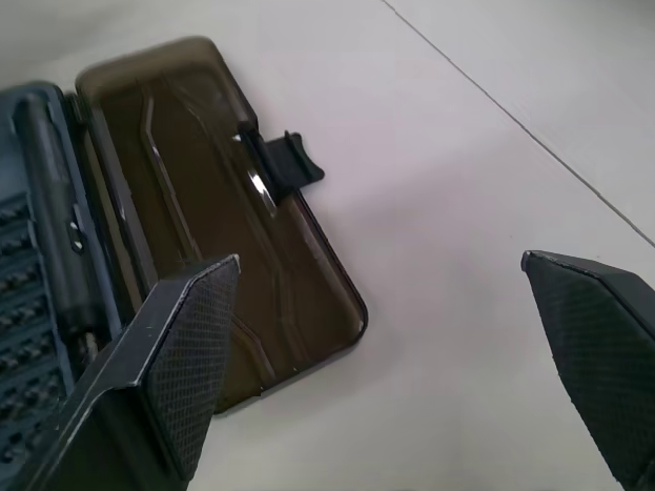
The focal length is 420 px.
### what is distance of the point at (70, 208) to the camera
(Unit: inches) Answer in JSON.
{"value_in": 7.2}

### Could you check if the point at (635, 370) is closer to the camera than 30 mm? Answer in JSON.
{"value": false}

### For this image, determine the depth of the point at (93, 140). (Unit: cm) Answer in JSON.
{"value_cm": 21.1}

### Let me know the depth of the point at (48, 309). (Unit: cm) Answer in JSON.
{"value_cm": 16.1}

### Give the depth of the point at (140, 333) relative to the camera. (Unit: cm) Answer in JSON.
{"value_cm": 6.3}

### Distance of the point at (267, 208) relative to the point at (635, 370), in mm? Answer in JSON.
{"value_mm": 155}

